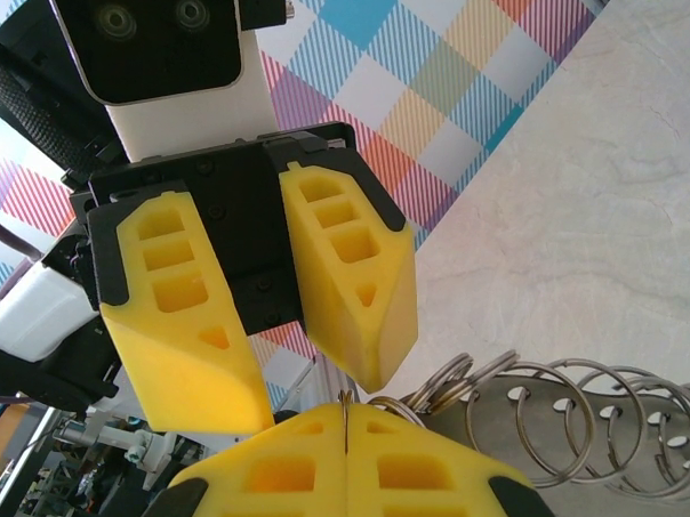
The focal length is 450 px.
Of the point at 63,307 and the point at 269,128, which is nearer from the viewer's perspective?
the point at 269,128

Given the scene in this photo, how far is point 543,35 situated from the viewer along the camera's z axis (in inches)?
28.57

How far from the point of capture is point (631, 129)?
0.496 meters

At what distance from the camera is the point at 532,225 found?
0.553 metres

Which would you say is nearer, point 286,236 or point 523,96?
point 286,236

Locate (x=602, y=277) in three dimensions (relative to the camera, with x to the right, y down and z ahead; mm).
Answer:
(248, 19, 432)

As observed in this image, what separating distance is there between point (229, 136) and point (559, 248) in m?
0.448

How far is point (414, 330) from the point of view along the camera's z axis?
109 mm

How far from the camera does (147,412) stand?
0.097 m

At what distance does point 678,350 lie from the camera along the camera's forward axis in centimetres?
34.3

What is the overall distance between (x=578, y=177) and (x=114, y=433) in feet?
4.453

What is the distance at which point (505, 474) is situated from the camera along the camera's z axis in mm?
64

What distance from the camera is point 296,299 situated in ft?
0.536

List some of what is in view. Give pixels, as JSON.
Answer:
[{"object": "keyring", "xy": [550, 423]}]

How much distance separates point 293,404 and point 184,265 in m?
0.829

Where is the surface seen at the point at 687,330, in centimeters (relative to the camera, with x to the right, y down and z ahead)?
(26.3, 5.5, 34.6)

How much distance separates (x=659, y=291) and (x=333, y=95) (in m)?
0.521

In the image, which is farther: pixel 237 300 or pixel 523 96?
pixel 523 96
